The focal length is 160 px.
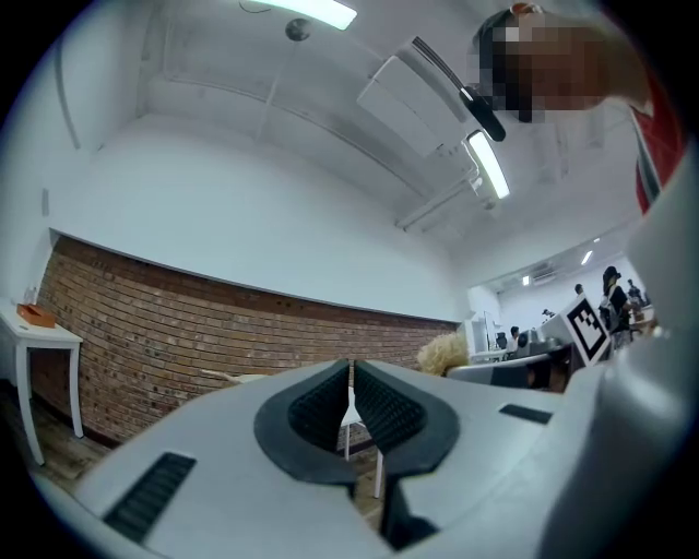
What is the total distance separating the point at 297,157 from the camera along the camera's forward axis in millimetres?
1746

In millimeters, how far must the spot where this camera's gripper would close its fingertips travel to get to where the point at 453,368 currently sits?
88

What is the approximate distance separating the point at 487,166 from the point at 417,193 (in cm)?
109.4

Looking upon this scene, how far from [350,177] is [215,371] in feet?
8.640

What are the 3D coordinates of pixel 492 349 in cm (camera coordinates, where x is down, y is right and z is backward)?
(182.3, 367.6, -328.7)

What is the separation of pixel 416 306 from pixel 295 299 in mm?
1596

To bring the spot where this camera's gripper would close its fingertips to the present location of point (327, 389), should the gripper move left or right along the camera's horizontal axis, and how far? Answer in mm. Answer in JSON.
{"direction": "left", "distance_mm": 20}

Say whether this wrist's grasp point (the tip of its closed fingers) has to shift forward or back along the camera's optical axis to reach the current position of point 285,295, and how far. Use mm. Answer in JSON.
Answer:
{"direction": "forward", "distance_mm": 1139}

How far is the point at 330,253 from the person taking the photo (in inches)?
62.91

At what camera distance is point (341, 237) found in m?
1.745

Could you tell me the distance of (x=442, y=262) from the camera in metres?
3.194

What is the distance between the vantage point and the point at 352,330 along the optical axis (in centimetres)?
163.5

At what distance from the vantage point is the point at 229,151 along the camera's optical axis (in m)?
1.230

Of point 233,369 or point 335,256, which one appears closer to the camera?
point 233,369

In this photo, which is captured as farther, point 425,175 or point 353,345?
point 425,175

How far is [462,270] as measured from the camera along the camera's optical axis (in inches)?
127.29

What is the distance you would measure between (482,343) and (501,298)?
2.039 meters

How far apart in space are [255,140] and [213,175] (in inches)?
31.51

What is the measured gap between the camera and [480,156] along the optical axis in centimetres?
139.2

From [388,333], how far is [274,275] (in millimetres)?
1428

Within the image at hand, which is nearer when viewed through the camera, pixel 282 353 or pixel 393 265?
pixel 282 353

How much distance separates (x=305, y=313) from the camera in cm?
141.2

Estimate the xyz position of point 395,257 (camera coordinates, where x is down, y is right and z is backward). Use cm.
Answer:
(-31.1, 63.7, -221.6)

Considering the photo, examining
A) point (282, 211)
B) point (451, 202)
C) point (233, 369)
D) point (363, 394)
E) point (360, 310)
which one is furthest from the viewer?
point (451, 202)

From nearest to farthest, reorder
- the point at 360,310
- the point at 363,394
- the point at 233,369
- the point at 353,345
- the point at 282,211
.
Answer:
1. the point at 363,394
2. the point at 233,369
3. the point at 282,211
4. the point at 353,345
5. the point at 360,310

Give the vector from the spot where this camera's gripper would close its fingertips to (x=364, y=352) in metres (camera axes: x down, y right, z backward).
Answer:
(0.706, 0.143, -1.524)

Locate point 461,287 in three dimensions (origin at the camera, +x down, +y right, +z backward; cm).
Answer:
(17.7, 243.2, -319.2)
